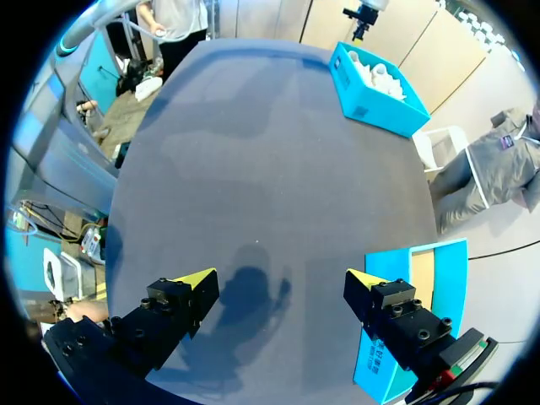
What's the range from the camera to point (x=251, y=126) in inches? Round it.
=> 16 inches
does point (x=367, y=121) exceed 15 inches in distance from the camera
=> yes
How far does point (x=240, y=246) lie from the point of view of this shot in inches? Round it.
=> 13 inches
